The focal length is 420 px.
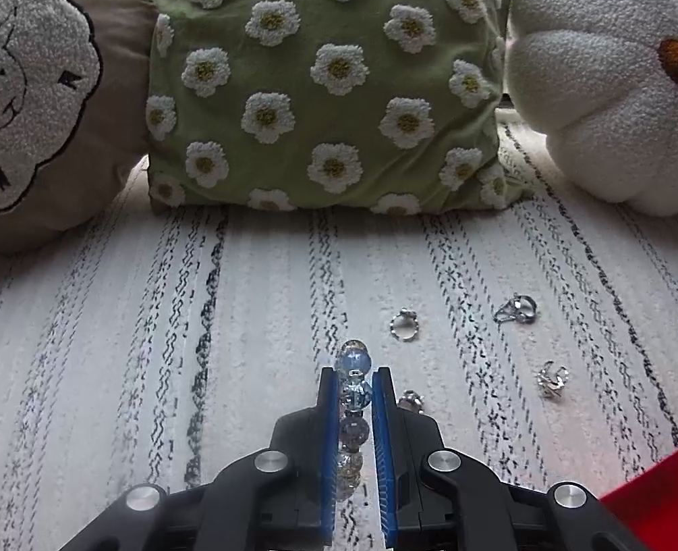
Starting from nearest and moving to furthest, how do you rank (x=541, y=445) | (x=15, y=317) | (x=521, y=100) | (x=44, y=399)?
(x=541, y=445) < (x=44, y=399) < (x=15, y=317) < (x=521, y=100)

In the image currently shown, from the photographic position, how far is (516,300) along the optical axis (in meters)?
0.321

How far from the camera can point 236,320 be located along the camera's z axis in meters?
0.319

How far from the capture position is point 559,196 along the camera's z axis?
1.404 ft

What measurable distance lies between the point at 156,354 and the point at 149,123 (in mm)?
224

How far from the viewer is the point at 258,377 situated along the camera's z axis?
28.6 cm

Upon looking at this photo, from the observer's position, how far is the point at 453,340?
0.998 feet

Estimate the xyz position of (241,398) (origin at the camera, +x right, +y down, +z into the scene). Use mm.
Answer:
(-68, 86, 275)

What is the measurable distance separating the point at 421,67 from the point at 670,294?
0.336 m

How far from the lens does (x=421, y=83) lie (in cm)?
32.4

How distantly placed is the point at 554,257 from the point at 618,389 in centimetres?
14.6

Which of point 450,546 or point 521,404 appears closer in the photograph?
point 450,546

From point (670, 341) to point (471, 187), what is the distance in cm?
24.9

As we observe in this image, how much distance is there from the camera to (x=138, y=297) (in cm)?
33.6

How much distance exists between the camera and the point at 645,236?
0.385 meters

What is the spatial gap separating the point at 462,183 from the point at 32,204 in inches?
16.78

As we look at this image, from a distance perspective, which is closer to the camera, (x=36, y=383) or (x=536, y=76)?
(x=36, y=383)

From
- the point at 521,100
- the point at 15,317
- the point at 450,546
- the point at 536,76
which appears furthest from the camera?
the point at 521,100

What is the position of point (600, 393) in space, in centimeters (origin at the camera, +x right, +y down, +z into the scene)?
(20.2, 9.1, 26.6)

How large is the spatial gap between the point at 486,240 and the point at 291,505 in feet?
1.144

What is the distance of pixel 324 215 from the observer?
1.322 feet

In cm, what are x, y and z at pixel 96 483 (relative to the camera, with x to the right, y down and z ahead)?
(-16.9, 14.3, 22.5)

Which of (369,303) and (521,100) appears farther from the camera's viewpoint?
(521,100)
